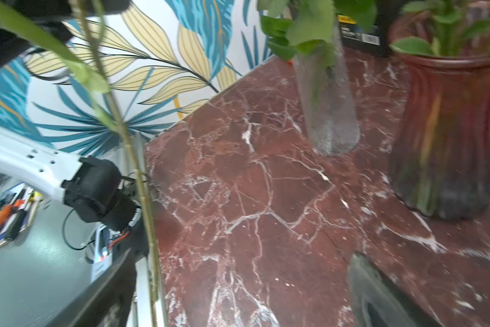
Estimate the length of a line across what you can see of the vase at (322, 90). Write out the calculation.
True size: about 7.2 cm
Opposite edges: (299, 95), (349, 85)
Apparent size = sqrt((349 - 299)^2 + (95 - 85)^2) = 51 px
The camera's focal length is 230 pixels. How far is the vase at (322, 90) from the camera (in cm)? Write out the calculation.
Distance from the camera = focal length * true size / apparent size = 230 * 7.2 / 51 = 32.5 cm
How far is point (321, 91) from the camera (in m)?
0.335
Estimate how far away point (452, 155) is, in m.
0.218
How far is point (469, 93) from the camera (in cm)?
18.0
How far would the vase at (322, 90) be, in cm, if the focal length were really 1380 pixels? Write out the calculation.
Distance from the camera = focal length * true size / apparent size = 1380 * 7.2 / 51 = 194.8 cm
